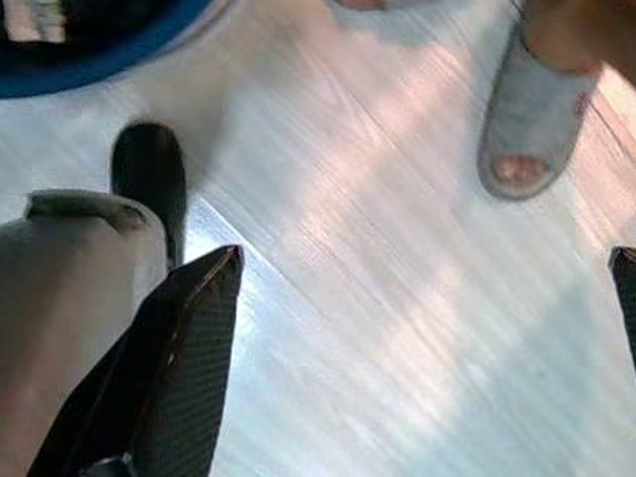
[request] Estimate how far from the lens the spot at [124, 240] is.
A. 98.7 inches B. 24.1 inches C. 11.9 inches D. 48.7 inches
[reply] C. 11.9 inches
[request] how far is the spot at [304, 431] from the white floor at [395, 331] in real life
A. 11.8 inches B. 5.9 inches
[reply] B. 5.9 inches
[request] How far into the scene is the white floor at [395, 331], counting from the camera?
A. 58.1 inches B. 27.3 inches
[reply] B. 27.3 inches
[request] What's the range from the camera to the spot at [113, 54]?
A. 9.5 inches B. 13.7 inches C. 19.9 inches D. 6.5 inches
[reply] B. 13.7 inches
